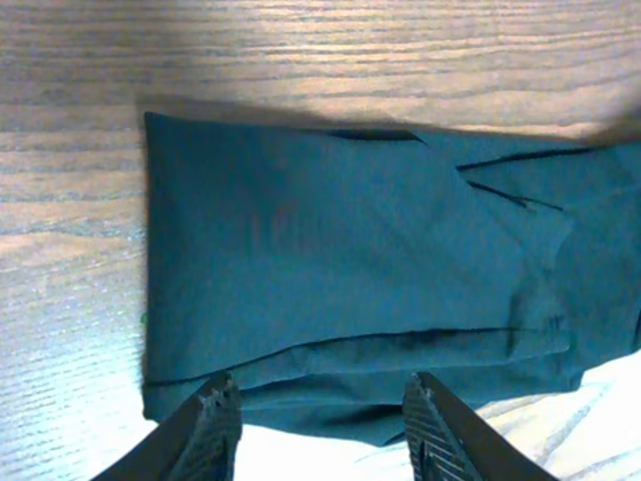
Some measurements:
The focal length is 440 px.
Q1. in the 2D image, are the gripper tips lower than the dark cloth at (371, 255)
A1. Yes.

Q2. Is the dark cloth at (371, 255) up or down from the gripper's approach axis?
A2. Go down.

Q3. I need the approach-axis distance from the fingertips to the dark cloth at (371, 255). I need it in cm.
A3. Estimated 15.6cm.

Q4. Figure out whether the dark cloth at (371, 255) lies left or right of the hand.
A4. From what I can see, right.

